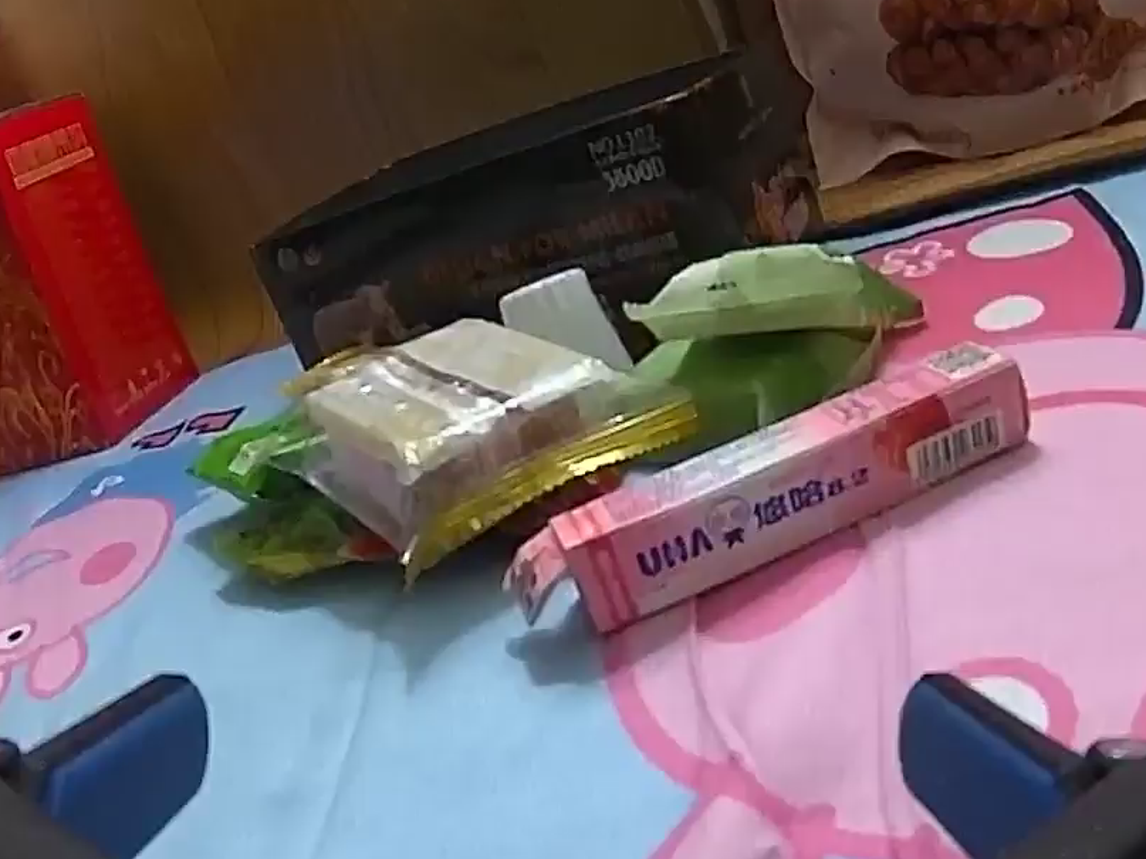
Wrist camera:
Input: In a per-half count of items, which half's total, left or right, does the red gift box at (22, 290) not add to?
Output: right
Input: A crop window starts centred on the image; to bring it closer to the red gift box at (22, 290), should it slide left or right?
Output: left
